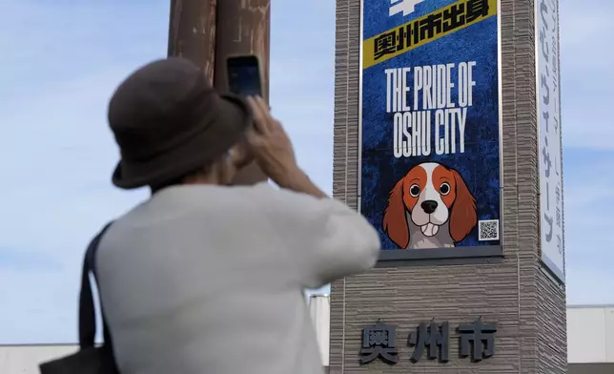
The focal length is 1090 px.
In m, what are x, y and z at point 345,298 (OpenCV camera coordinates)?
(0.44, 1.27, 12.48)

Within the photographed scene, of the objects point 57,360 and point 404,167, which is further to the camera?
point 404,167

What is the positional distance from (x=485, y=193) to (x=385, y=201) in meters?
1.12

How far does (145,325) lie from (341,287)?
10841 millimetres

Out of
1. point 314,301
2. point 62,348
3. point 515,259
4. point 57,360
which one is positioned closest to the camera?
point 57,360

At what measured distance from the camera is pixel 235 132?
5.99 feet

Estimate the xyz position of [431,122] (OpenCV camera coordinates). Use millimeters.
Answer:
(1385, -717, 12125)

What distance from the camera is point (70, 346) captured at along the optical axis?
850 inches

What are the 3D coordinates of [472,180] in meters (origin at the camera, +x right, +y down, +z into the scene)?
(1.81, -0.07, 11.89)

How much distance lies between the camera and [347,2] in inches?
517

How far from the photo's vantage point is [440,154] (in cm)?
1200

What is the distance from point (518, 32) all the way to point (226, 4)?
9.70 meters

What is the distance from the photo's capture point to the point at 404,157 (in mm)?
12172

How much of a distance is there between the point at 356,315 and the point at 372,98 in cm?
250

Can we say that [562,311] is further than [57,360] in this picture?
Yes

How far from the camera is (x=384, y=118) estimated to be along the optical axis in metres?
12.5

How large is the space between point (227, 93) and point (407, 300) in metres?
10.4

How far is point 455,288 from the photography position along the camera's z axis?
471 inches

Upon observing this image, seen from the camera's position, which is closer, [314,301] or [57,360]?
[57,360]

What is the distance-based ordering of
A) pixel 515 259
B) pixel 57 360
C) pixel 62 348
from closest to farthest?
1. pixel 57 360
2. pixel 515 259
3. pixel 62 348

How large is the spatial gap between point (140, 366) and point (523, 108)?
10.7 m

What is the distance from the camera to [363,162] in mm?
12484

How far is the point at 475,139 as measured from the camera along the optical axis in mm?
11992
